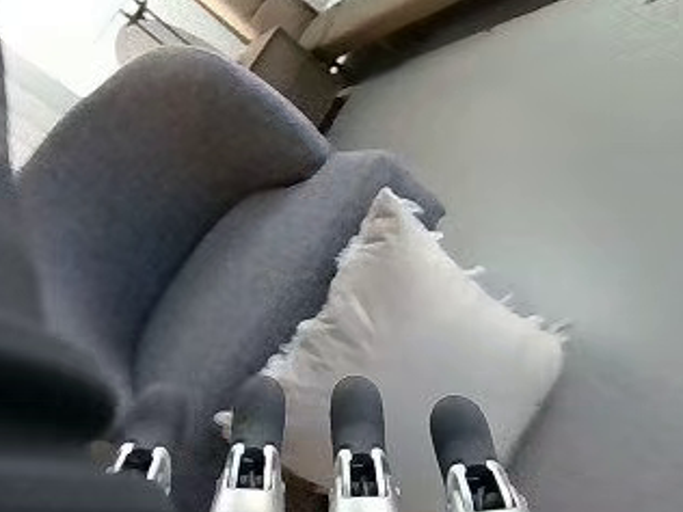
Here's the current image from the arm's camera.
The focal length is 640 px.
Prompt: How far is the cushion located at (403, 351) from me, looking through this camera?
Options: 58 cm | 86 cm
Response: 86 cm

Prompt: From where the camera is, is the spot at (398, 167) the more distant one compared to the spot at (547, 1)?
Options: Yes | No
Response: No

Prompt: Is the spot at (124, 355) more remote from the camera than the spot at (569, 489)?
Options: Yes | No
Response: Yes

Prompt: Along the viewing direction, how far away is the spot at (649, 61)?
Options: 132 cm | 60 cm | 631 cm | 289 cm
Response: 132 cm

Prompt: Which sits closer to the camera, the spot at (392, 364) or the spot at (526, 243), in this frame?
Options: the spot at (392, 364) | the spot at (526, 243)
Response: the spot at (392, 364)

